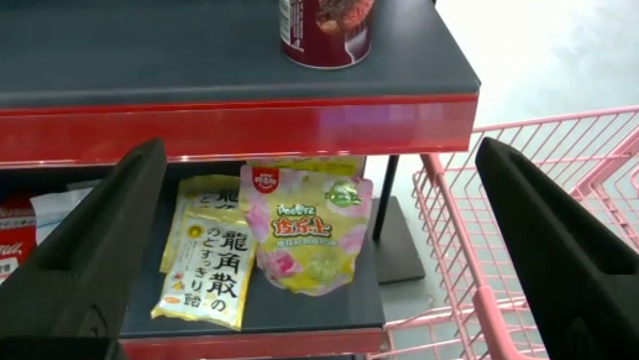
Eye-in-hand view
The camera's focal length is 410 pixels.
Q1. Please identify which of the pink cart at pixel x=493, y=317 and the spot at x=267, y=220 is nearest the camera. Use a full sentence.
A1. Between the pink cart at pixel x=493, y=317 and the spot at x=267, y=220, the one closer to the camera is the pink cart at pixel x=493, y=317.

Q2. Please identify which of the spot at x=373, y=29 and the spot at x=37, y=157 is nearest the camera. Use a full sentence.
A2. Between the spot at x=373, y=29 and the spot at x=37, y=157, the one closer to the camera is the spot at x=37, y=157.

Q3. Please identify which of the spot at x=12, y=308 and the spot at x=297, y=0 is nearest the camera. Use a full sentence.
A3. Between the spot at x=12, y=308 and the spot at x=297, y=0, the one closer to the camera is the spot at x=12, y=308.

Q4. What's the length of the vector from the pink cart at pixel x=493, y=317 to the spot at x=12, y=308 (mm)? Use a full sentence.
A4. As the crow flies, the pink cart at pixel x=493, y=317 to the spot at x=12, y=308 is 415 mm.

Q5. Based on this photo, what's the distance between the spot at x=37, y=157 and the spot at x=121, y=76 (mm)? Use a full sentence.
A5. A string stretched from the spot at x=37, y=157 to the spot at x=121, y=76 would measure 77 mm.

